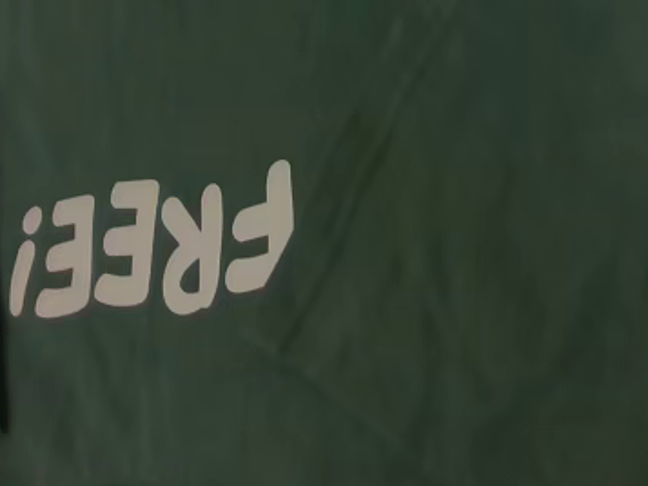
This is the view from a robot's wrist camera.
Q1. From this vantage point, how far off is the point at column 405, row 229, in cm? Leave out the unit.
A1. 36.3

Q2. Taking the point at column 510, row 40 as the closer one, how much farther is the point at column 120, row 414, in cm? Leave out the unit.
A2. 9.4

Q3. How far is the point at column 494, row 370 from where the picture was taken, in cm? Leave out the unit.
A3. 33.1

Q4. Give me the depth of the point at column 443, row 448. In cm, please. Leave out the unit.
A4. 33.8

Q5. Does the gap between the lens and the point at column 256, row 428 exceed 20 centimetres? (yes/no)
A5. Yes

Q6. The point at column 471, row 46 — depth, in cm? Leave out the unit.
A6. 35.9

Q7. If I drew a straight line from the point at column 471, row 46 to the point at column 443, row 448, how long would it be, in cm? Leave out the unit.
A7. 12.9

